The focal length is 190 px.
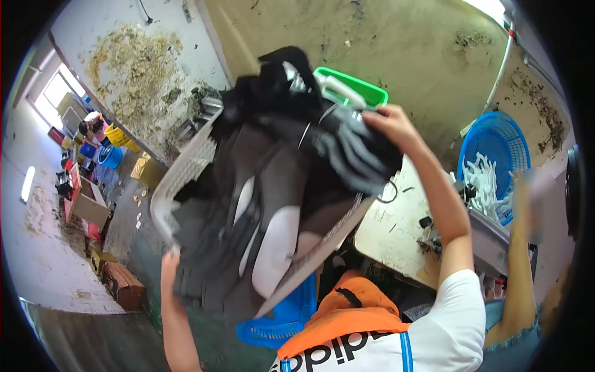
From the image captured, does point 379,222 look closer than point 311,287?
Yes

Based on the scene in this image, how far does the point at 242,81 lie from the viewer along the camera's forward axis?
1.143 feet

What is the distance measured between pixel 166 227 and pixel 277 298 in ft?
0.906

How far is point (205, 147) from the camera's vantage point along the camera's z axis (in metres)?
0.403

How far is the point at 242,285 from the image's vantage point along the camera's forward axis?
30.0 cm

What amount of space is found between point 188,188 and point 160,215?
9.9 centimetres

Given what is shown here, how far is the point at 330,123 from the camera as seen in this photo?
1.067 feet

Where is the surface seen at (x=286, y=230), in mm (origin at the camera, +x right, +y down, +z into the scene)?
(-5, 64, 315)

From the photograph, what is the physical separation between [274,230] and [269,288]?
10.9 cm

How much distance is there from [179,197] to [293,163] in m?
0.298

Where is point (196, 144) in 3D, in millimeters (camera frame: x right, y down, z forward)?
(-203, -103, 370)

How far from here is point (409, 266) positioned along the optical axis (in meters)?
0.576

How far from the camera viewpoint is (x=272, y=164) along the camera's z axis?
315 mm

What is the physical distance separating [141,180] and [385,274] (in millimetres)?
2696

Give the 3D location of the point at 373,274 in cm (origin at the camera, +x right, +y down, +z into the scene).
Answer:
(61.0, 59.6, 119.3)

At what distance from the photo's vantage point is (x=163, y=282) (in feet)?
0.924

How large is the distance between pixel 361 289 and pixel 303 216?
15.52 inches

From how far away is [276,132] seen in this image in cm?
32.2

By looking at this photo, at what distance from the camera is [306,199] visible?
0.338 metres
